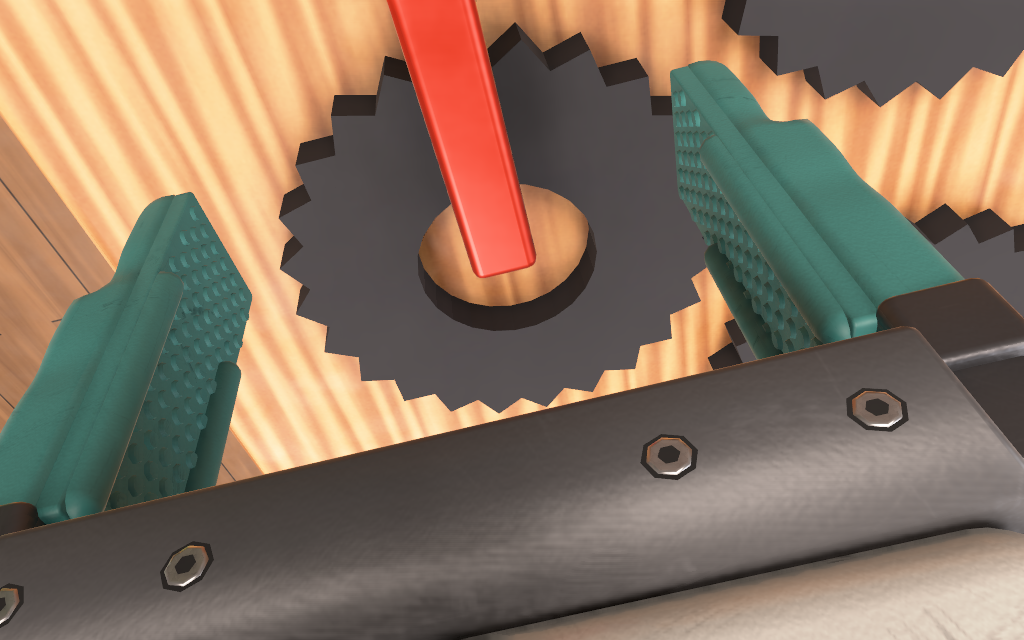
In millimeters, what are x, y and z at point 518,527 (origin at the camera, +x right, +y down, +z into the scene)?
(1, 17, 60)

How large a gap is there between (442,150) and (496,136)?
0.058 ft

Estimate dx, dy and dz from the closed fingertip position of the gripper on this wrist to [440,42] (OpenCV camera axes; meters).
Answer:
(-0.007, -0.052, 0.058)

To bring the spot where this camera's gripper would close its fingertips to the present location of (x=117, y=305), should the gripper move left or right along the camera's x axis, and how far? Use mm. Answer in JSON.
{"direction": "left", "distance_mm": 49}

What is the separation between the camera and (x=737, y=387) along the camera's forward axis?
0.066 m

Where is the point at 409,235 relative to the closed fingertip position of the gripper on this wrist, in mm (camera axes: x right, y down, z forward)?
(-28, -8, 148)

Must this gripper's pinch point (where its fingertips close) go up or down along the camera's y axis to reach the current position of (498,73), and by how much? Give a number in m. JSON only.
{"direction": "up", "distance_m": 0.061}

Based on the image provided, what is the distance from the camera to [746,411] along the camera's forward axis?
0.064 meters

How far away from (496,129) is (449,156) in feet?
0.056

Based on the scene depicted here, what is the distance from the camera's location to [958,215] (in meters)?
0.334

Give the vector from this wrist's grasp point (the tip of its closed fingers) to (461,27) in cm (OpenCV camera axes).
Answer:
(-0.1, -5.6, 5.6)

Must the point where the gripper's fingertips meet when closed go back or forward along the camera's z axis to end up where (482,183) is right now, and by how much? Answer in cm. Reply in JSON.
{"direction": "forward", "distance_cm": 8.9}

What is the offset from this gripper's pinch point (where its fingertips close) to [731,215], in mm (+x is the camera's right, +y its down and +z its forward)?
(49, 10, -31)

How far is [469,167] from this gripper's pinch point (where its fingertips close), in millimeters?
87

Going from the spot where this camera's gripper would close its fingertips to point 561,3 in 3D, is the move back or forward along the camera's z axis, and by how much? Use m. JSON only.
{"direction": "forward", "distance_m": 0.113}

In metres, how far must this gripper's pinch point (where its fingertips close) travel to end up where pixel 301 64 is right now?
0.148

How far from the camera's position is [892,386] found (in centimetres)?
6.3

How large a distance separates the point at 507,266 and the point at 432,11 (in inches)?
3.60

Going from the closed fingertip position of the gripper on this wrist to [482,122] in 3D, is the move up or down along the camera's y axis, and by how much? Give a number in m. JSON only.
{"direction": "up", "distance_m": 0.034}

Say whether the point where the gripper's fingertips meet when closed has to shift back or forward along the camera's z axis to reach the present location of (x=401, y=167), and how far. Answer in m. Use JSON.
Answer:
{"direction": "forward", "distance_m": 0.128}
